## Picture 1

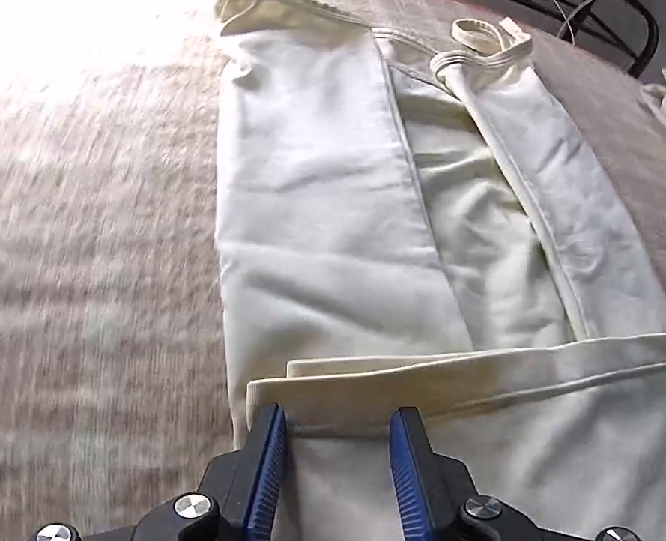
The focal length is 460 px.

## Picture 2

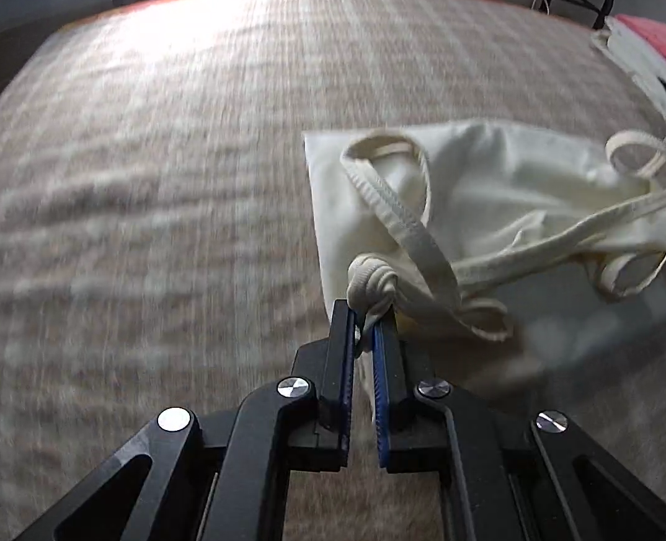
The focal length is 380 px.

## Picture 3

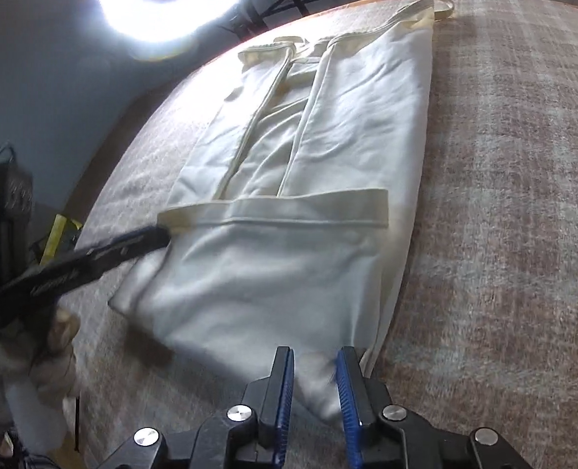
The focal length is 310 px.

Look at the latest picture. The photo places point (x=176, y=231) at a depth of 21.5 centimeters.
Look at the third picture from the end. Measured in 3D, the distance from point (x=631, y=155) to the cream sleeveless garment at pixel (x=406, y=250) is 26.6 centimeters.
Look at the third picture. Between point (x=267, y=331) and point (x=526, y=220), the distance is 12.7 centimeters.
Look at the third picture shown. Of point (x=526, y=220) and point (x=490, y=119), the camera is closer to point (x=526, y=220).
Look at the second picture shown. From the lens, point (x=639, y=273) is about 17.3 centimeters away.
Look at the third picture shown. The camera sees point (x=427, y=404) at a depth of 8.9 centimeters.
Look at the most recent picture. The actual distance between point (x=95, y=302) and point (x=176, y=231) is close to 14.5 centimeters.
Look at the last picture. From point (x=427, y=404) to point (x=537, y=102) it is 17.7 centimeters.
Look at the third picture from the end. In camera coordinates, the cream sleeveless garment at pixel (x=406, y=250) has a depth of 16.6 centimeters.
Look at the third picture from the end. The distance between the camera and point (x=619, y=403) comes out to 15.1 centimeters.
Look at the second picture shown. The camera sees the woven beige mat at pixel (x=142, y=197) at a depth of 20.7 centimeters.
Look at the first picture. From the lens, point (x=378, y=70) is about 22.2 centimeters away.
